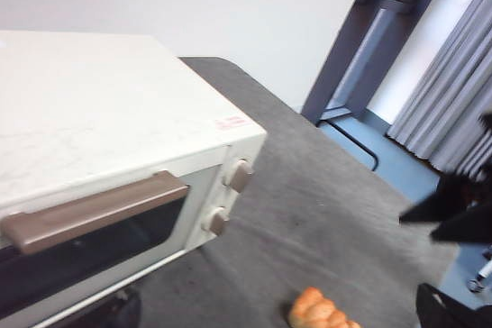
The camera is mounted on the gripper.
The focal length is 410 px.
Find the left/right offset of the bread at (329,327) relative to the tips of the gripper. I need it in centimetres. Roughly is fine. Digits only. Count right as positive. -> +6
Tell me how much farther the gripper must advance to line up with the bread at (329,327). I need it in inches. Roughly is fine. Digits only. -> 12
